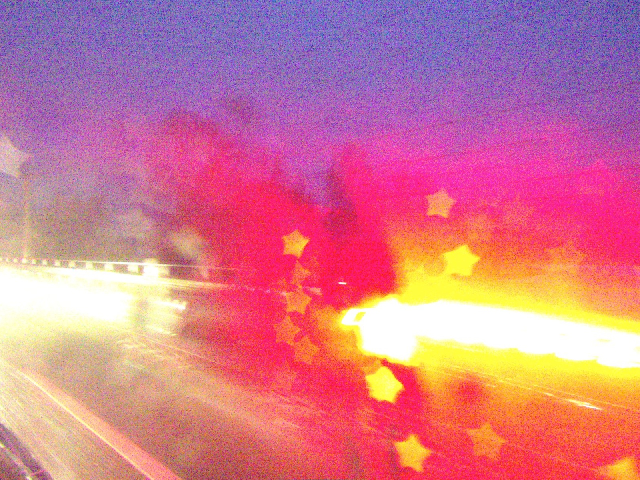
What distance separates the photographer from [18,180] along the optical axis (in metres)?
29.7

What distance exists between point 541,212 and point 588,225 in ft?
0.76

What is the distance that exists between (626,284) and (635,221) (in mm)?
334

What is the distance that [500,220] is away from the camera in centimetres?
230

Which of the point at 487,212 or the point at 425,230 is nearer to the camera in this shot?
the point at 487,212

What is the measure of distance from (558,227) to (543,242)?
12 cm

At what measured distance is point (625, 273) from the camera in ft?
6.08

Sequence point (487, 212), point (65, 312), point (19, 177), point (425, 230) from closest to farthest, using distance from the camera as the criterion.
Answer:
point (487, 212)
point (425, 230)
point (65, 312)
point (19, 177)

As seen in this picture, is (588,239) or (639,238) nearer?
(639,238)

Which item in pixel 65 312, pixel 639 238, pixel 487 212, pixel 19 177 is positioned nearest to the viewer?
pixel 639 238

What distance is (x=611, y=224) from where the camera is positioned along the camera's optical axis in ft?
6.64

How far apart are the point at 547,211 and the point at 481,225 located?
0.36 m

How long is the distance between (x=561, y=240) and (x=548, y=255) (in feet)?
0.33

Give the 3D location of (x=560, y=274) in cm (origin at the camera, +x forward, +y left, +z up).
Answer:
(203, -123, -17)

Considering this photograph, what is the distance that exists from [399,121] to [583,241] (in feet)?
4.42

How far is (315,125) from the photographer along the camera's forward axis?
2078 mm

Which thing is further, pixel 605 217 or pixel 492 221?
pixel 492 221

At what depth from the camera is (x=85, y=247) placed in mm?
67982

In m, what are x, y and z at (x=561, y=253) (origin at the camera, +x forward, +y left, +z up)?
(2.09, -1.27, -0.07)

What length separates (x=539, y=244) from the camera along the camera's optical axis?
2093 millimetres

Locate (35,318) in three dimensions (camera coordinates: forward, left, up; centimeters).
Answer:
(881, 624, -167)

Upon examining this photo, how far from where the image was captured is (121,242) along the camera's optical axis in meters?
70.7

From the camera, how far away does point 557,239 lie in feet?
6.91
